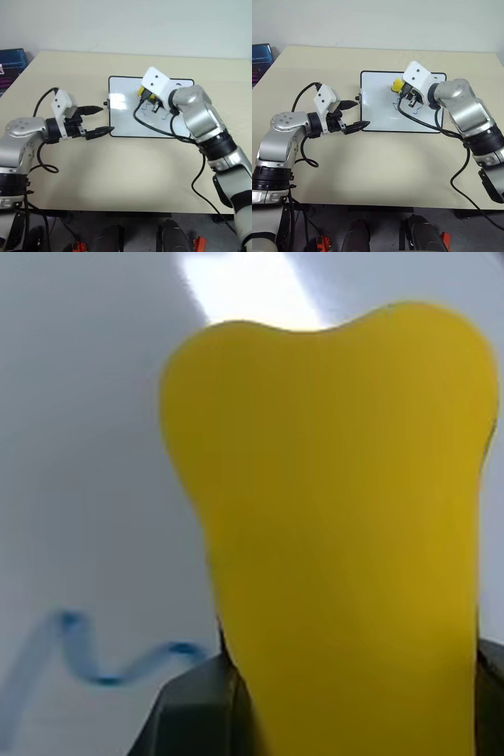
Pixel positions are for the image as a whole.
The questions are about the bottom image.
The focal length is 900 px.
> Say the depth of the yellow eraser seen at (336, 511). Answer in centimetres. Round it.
9cm
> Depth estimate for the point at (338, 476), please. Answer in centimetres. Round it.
9cm
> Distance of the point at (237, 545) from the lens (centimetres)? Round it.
9cm
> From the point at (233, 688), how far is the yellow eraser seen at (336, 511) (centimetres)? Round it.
2cm
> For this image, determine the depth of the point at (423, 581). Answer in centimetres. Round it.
9cm
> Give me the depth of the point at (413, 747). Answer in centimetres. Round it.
9cm
